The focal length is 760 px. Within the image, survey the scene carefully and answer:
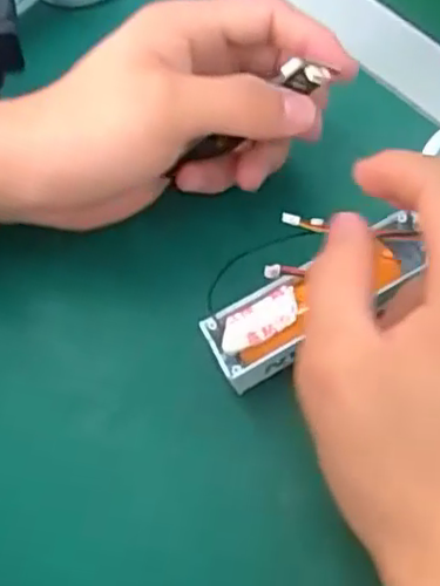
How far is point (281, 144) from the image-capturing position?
30.5 cm

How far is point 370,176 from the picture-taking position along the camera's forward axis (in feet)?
0.781

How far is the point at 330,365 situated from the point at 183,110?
0.356 ft

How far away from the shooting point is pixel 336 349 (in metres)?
0.213

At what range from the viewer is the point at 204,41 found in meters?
0.285

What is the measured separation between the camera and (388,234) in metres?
0.295

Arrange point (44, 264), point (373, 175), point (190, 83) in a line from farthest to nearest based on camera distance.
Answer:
point (44, 264) → point (190, 83) → point (373, 175)

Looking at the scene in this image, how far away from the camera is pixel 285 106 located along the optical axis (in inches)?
10.79

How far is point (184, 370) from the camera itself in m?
0.318

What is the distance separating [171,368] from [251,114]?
4.31 inches

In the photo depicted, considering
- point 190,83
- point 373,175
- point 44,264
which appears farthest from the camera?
point 44,264

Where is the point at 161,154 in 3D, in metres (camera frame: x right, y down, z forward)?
(-0.021, -0.051, 0.277)

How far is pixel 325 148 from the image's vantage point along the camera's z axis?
0.354m

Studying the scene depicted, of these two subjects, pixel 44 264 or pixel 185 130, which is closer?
pixel 185 130

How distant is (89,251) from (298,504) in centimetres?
13.3

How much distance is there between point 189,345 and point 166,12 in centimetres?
13.2

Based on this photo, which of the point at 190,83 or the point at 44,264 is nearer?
the point at 190,83

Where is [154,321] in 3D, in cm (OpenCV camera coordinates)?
(-2.6, 1.1, 32.0)

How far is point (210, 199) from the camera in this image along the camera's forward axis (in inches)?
13.07

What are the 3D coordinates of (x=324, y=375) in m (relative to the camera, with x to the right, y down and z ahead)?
(0.030, 0.023, 0.216)

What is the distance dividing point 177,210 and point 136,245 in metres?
0.023

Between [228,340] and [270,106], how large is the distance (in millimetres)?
88
